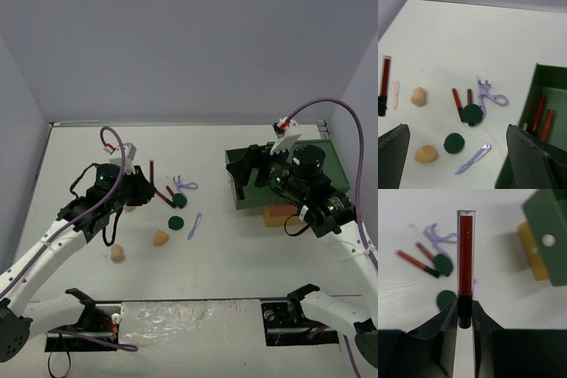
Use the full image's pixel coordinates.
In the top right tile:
> what's the forward distance to the lilac blade at [474, 158] from the fingertips along the tool axis
(in inches)
Ignoring sideways offset, the lilac blade at [474, 158] is ahead of the fingertips along the tool axis by 4.8 inches.
> Is the lilac blade at [474, 158] sitting left or right of the fingertips?
With respect to the fingers, the lilac blade at [474, 158] is located on the right.
